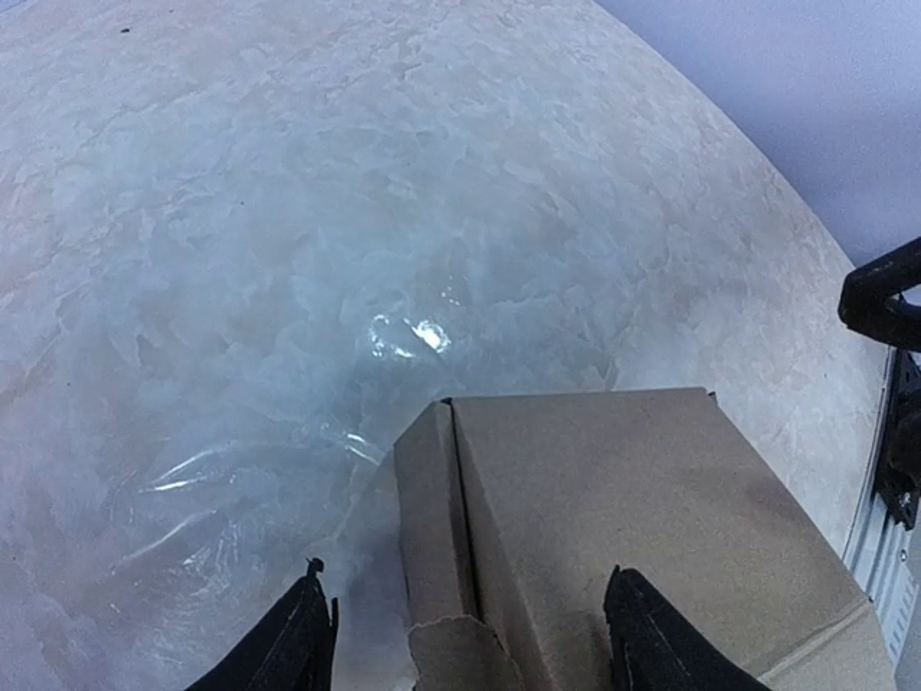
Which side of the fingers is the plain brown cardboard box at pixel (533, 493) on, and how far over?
right 17 millimetres
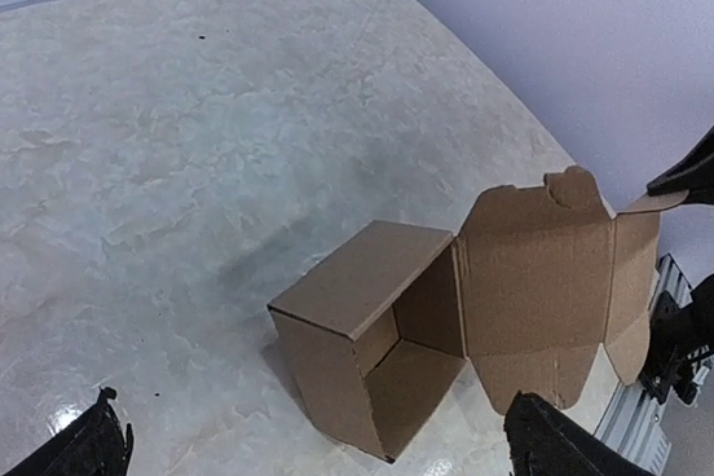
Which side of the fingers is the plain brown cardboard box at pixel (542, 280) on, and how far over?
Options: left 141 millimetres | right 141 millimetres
right 141 millimetres
